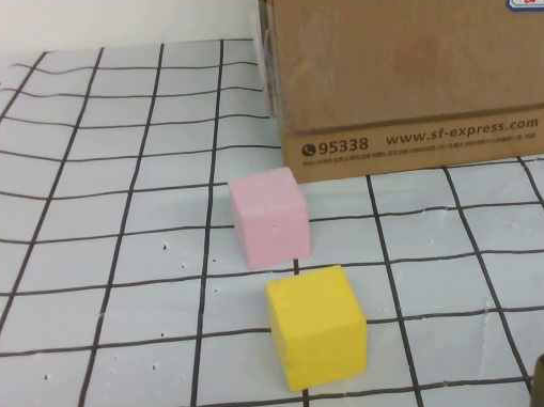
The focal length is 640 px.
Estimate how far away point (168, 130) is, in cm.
44.9
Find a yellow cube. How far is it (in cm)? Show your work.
Location: (316, 327)
Edge pixels: (305, 274), (333, 381)
Span in the image = √((333 - 305)² + (381 - 274)²) = 111 px
Actual span ≈ 4.9 cm
Distance from the camera = focal length × actual span / span in the image = 640 × 4.9 / 111 = 28.3 cm
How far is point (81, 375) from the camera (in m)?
0.293
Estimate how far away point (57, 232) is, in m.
0.369
